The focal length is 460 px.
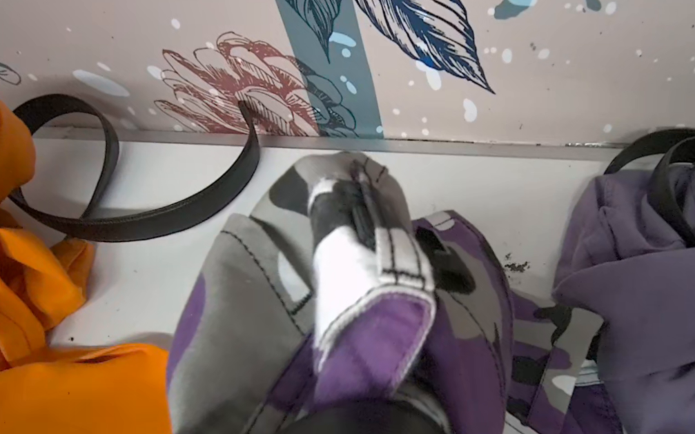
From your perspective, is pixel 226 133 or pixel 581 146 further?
pixel 226 133

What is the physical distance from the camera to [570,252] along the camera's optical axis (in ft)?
1.35

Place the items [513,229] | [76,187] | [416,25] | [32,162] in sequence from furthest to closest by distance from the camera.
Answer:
[76,187] > [32,162] > [416,25] > [513,229]

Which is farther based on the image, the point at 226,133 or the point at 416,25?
the point at 226,133

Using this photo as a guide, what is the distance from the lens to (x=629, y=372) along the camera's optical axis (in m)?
0.31

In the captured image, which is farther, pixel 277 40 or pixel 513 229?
pixel 277 40

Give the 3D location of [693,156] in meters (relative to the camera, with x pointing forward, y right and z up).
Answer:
(0.415, 0.345, 0.059)

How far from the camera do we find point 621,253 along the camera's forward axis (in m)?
0.36

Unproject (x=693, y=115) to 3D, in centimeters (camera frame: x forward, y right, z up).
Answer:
(46.9, 38.5, 10.8)

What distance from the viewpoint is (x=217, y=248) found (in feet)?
0.43

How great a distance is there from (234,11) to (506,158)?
0.33 meters

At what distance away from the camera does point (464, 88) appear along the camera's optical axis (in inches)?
21.38

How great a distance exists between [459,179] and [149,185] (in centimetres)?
38.4

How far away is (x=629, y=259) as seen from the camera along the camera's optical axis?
0.33 m

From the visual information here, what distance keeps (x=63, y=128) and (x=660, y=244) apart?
2.431 feet

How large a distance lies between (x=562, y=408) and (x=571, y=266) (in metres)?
0.13

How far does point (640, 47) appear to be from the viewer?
442 mm

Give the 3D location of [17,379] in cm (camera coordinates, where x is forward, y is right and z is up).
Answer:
(46.7, -28.6, -13.9)

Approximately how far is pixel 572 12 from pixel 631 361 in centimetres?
31.7

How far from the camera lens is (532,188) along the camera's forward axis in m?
0.50

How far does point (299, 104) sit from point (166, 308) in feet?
0.91

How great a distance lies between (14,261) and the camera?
53.0 centimetres

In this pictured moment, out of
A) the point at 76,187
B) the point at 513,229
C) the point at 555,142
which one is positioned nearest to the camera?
the point at 513,229
